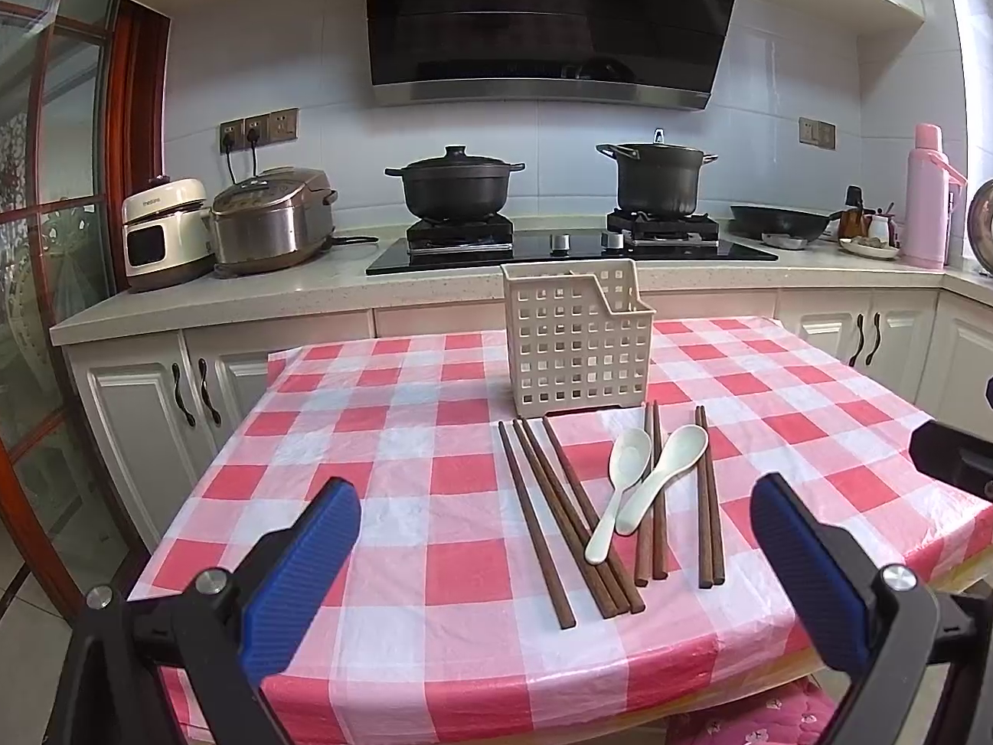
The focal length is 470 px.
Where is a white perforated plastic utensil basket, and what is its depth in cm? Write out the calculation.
Position in the image: (577, 319)
Endpoints: (508, 341), (650, 331)
Size in pixels = sqrt((650 - 508)^2 + (341 - 331)^2) = 142 px
Physical size: about 14.6 cm
Depth = focal length * physical size / size in pixels = 470 * 14.6 / 142 = 48.3 cm
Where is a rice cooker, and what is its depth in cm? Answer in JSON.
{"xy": [168, 250], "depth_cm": 78.2}
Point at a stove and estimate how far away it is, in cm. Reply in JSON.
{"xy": [432, 243], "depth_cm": 91.4}
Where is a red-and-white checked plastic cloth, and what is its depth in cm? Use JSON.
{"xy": [436, 637], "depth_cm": 23.6}
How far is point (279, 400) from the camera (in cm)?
52.6
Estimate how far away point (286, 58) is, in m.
0.990
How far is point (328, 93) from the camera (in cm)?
106.0
